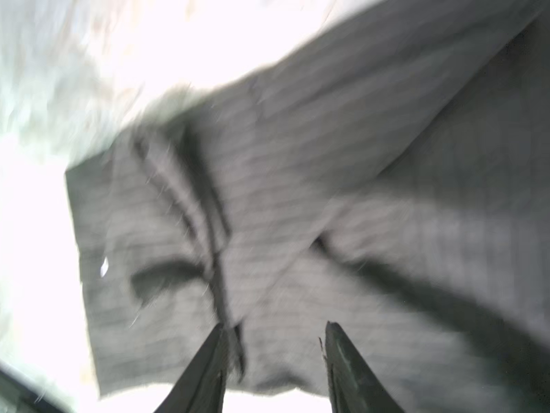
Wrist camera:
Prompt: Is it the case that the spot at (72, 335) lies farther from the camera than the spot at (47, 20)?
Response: Yes.

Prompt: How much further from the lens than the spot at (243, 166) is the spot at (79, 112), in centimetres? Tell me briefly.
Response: About 6.8 cm.

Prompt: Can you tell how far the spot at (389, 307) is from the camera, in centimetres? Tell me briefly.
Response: Somewhere near 17.2 cm.

